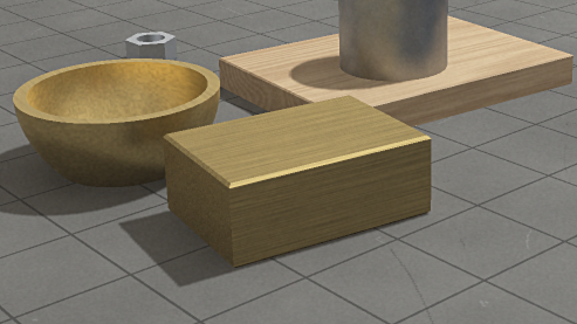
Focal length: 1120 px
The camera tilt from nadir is 68°.
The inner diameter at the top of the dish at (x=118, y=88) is 5 centimetres.
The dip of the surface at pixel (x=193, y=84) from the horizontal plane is 80°.
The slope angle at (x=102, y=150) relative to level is 72°.
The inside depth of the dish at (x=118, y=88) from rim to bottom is 2 centimetres.
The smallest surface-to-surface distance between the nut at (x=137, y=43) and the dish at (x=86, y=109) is 6 centimetres.
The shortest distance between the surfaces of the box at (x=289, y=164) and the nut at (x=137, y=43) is 12 centimetres.
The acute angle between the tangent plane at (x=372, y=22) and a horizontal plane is 90°.
